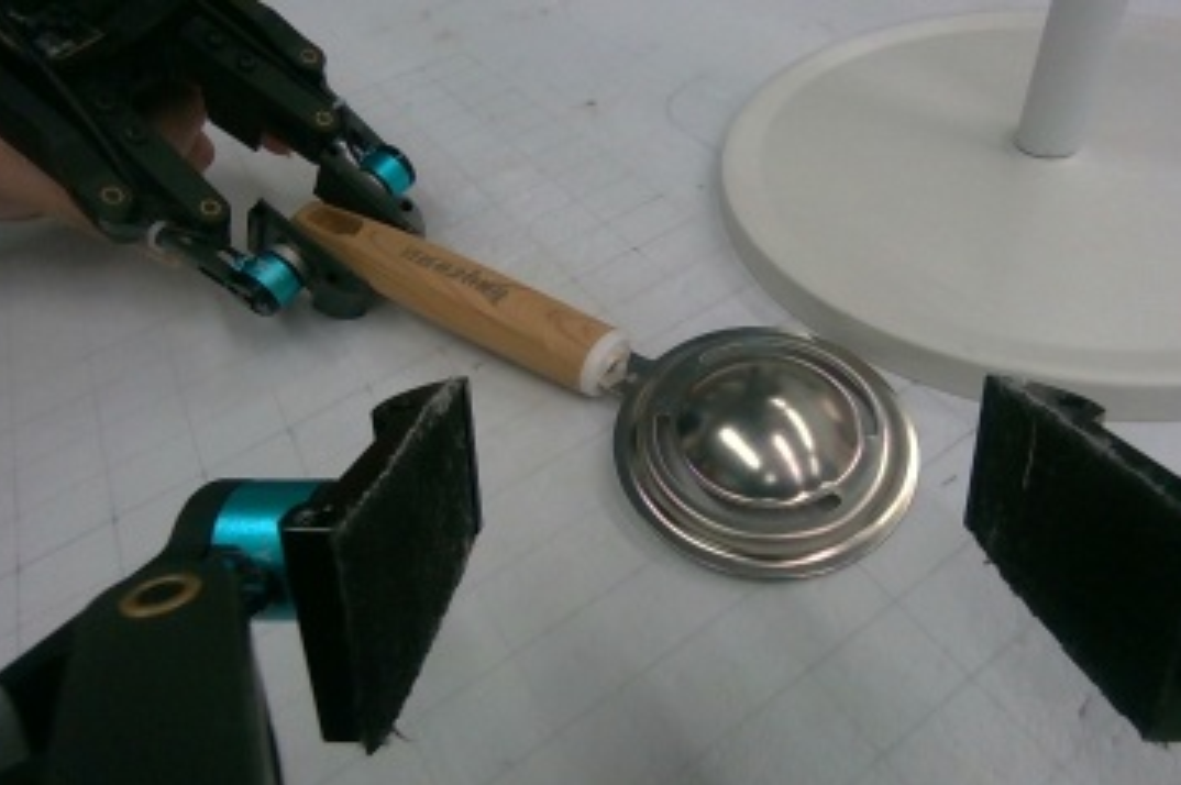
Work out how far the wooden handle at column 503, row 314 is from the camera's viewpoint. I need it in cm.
19.7
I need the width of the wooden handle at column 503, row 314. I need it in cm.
2.0
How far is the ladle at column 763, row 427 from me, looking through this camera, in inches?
6.8
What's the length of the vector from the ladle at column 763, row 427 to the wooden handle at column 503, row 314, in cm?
7.8
